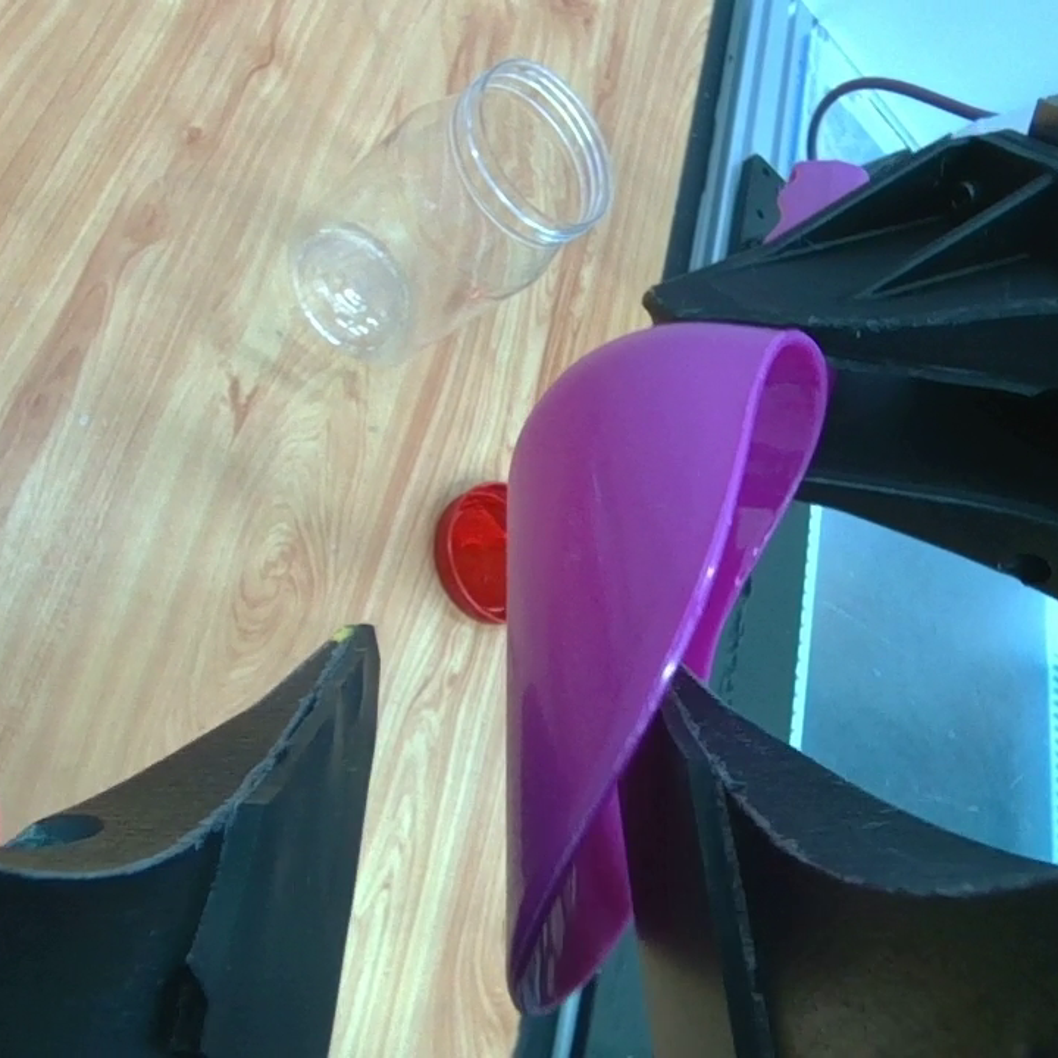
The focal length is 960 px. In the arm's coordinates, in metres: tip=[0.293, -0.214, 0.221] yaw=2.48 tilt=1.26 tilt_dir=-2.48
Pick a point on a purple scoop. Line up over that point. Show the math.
Purple scoop: pixel (672, 431)
Going straight down, the gripper lands at: (495, 659)
Error right in the image ≈ 0.005 m
Error up in the image ≈ 0.028 m
Image right, in the arm's axes = (cos(yaw), sin(yaw)) = (cos(2.48), sin(2.48)) = (-0.789, 0.614)
Image up, in the arm's axes = (-sin(yaw), cos(yaw)) = (-0.614, -0.789)
Move = error right · image right + error up · image up = 0.005 · (-0.789, 0.614) + 0.028 · (-0.614, -0.789) = (-0.021, -0.019) m
Target = tip + move = (0.293, -0.214) + (-0.021, -0.019) = (0.272, -0.233) m
Distance to move = √((-0.021)² + (-0.019)²) = 0.028 m
Lined up to begin with (within 0.02 m)? 0.028 ≥ 0.02, so no
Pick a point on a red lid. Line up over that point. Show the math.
Red lid: pixel (469, 531)
Going straight down, the gripper lands at: (495, 659)
Error right in the image ≈ 0.143 m (measured in the arm's xy plane; from this camera angle, the point appears left of the landing spot)
Error up in the image ≈ 0.104 m
Image right, in the arm's axes = (cos(yaw), sin(yaw)) = (cos(2.48), sin(2.48)) = (-0.789, 0.614)
Image up, in the arm's axes = (-sin(yaw), cos(yaw)) = (-0.614, -0.789)
Move = error right · image right + error up · image up = 0.143 · (-0.789, 0.614) + 0.104 · (-0.614, -0.789) = (-0.177, 0.006) m
Target = tip + move = (0.293, -0.214) + (-0.177, 0.006) = (0.116, -0.208) m
Distance to move = √((-0.177)² + 0.006²) = 0.177 m
Lined up to begin with (within 0.02 m)? 0.177 ≥ 0.02, so no
